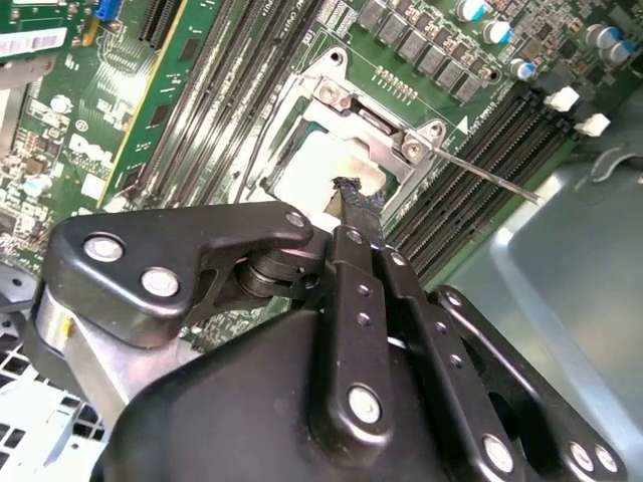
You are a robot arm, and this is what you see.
estimated depth of the spot at 600,133 (inches) ... 7.2
spatial distance the spot at 600,133 to the spot at 52,316 (inches) ... 8.7
camera range to the spot at 441,460 (inches) ... 2.7
